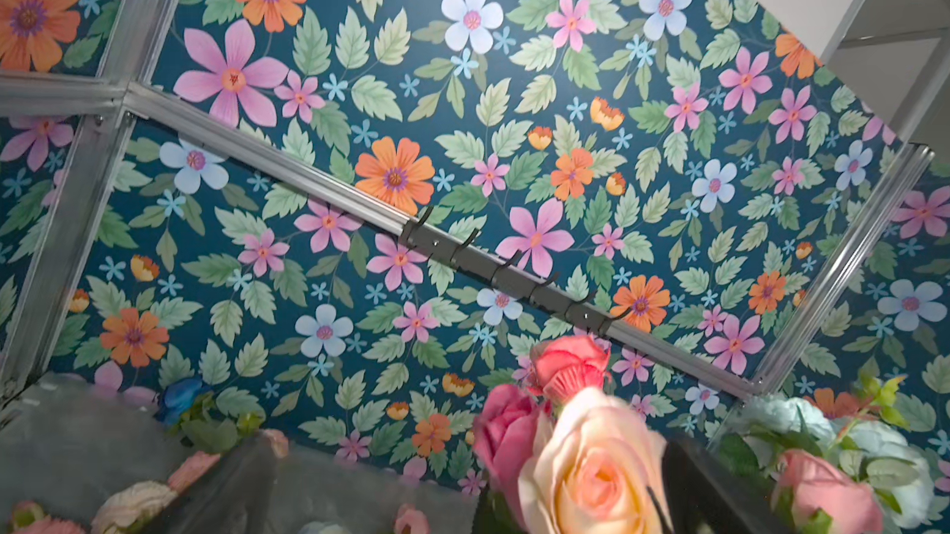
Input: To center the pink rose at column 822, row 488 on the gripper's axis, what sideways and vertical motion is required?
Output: The gripper should go 23.7 cm right and 19.0 cm down.
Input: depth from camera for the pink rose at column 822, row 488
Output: 27.8 cm.
